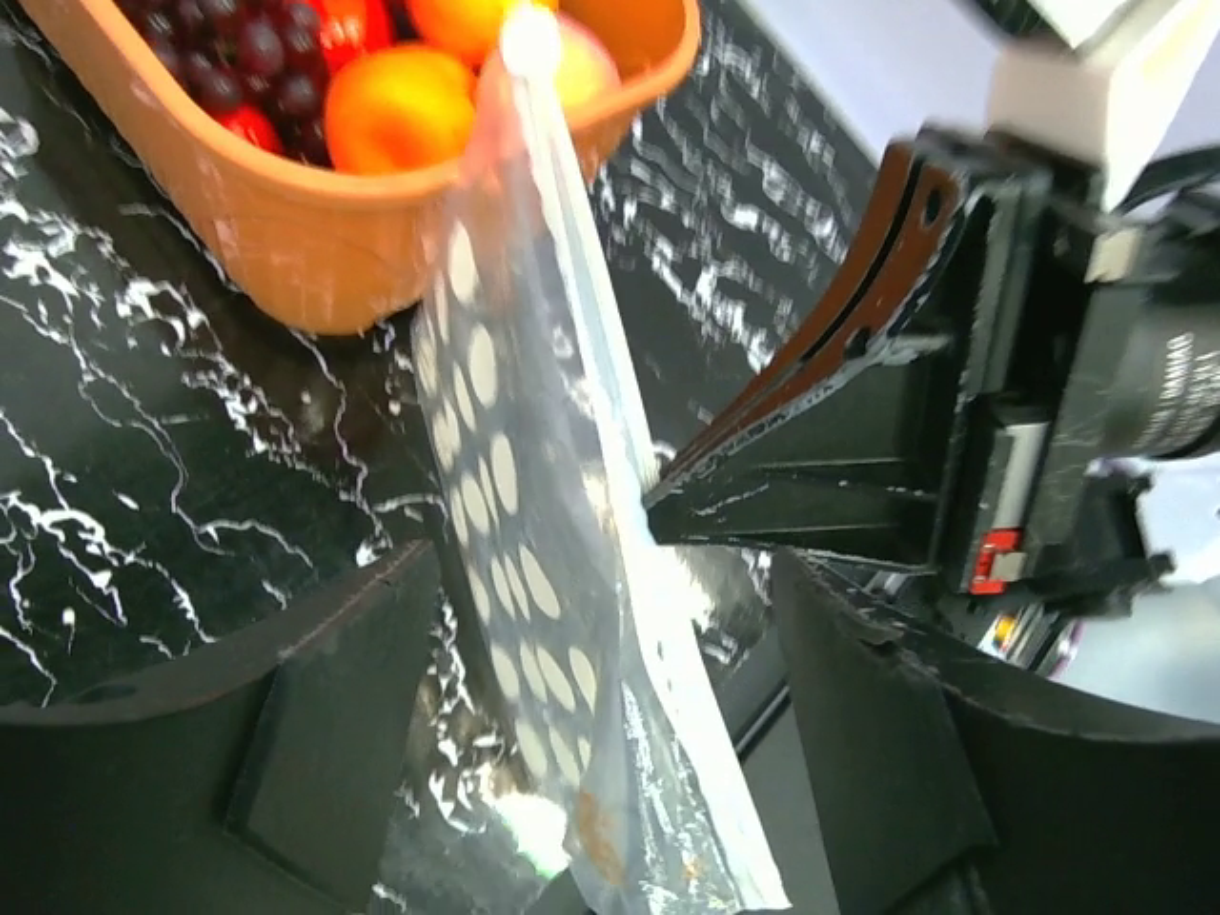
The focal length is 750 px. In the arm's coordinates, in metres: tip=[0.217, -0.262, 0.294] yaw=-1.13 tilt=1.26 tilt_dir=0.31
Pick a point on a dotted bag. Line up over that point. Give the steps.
Dotted bag: pixel (523, 363)
Going straight down, the gripper lands at: (406, 675)
Offset right in the picture: about 0.001 m
Offset up in the picture: about 0.084 m
Picture right, in the arm's axes = (cos(yaw), sin(yaw)) = (cos(-1.13), sin(-1.13)) = (0.427, -0.904)
Picture up, in the arm's axes = (-sin(yaw), cos(yaw)) = (0.904, 0.427)
Move = offset right * picture right + offset up * picture up = 0.001 * (0.427, -0.904) + 0.084 * (0.904, 0.427) = (0.076, 0.035) m
Goal = tip + move = (0.217, -0.262) + (0.076, 0.035) = (0.293, -0.227) m
Distance to move = sqrt(0.076^2 + 0.035^2) = 0.084 m
Already lined up (within 0.02 m)? 0.084 >= 0.02, so no
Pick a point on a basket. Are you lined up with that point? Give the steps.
Basket: pixel (328, 248)
Going straight down, the gripper lands at: (406, 675)
Offset right in the picture: about -0.070 m
Offset up in the picture: about 0.171 m
Picture right, in the arm's axes = (cos(yaw), sin(yaw)) = (cos(-1.13), sin(-1.13)) = (0.427, -0.904)
Picture up, in the arm's axes = (-sin(yaw), cos(yaw)) = (0.904, 0.427)
Move = offset right * picture right + offset up * picture up = -0.070 * (0.427, -0.904) + 0.171 * (0.904, 0.427) = (0.125, 0.136) m
Goal = tip + move = (0.217, -0.262) + (0.125, 0.136) = (0.342, -0.126) m
Distance to move = sqrt(0.125^2 + 0.136^2) = 0.185 m
Lined up (within 0.02 m)? 0.185 >= 0.02, so no
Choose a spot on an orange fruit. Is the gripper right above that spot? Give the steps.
Orange fruit: pixel (401, 103)
Going straight down, the gripper lands at: (406, 675)
Offset right in the picture: about -0.049 m
Offset up in the picture: about 0.240 m
Picture right, in the arm's axes = (cos(yaw), sin(yaw)) = (cos(-1.13), sin(-1.13)) = (0.427, -0.904)
Picture up, in the arm's axes = (-sin(yaw), cos(yaw)) = (0.904, 0.427)
Move = offset right * picture right + offset up * picture up = -0.049 * (0.427, -0.904) + 0.240 * (0.904, 0.427) = (0.196, 0.147) m
Goal = tip + move = (0.217, -0.262) + (0.196, 0.147) = (0.413, -0.115) m
Distance to move = sqrt(0.196^2 + 0.147^2) = 0.245 m
Lined up (within 0.02 m)? 0.245 >= 0.02, so no
